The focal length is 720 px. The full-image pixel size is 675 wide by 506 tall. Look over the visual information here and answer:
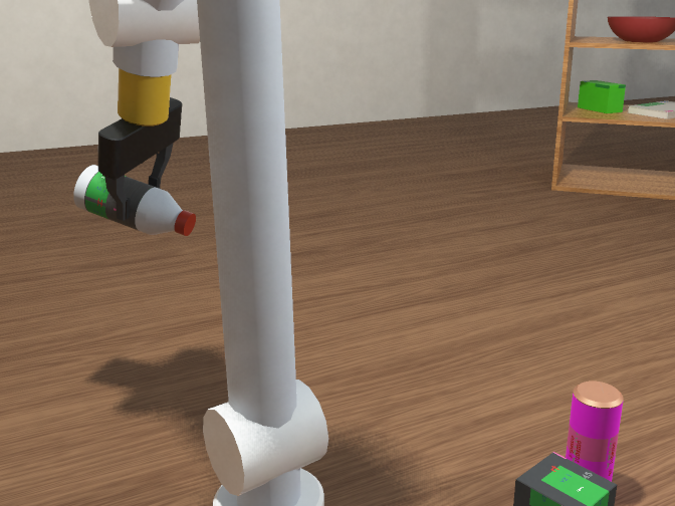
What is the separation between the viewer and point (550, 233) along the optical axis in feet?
5.57

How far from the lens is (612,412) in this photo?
0.75 metres

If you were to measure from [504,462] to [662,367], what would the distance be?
1.214 feet

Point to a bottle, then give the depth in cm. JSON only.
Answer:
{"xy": [143, 205], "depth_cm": 89.3}

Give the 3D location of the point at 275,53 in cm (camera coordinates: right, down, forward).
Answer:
(-5.2, -16.7, 60.9)

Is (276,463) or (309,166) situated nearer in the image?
(276,463)

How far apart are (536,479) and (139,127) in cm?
57.0

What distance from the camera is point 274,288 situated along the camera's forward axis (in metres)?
0.67

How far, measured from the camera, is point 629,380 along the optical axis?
105.2 cm

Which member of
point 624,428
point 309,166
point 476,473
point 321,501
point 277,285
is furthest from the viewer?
point 309,166

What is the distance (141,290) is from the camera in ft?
4.61

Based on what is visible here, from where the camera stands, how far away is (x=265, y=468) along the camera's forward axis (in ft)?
2.32

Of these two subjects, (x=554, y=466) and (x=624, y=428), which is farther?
(x=624, y=428)

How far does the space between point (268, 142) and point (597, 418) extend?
451 millimetres

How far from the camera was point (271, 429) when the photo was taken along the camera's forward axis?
2.334 feet

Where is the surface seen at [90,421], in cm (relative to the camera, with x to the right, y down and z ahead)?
(-32.9, 22.5, 98.4)

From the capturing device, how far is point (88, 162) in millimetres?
2442

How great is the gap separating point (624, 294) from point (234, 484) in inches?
36.12
